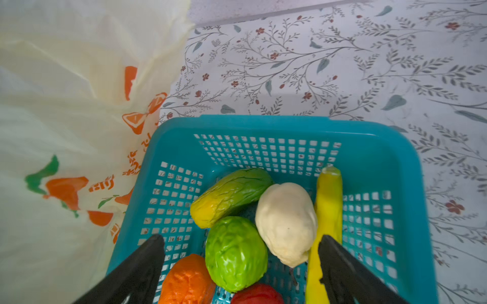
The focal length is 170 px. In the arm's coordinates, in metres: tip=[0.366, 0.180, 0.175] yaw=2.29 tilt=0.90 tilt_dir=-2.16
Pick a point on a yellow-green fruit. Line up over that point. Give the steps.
Yellow-green fruit: pixel (231, 194)
Spot straight below the gripper: (268, 234)
Error right in the picture ≈ -0.047 m
Error up in the picture ≈ 0.043 m
Picture right, in the arm's axes = (cos(yaw), sin(yaw)) = (cos(2.29), sin(2.29)) = (-0.659, 0.752)
Picture up, in the arm's axes = (-sin(yaw), cos(yaw)) = (-0.752, -0.659)
Move = error right · picture right + error up · picture up = -0.047 · (-0.659, 0.752) + 0.043 · (-0.752, -0.659) = (-0.001, -0.064) m
Goal = tip + move = (0.366, 0.180) + (-0.001, -0.064) = (0.365, 0.116) m
Length of the move = √((-0.001)² + (-0.064)²) = 0.064 m
Already lined up (within 0.02 m)? 0.064 ≥ 0.02, so no
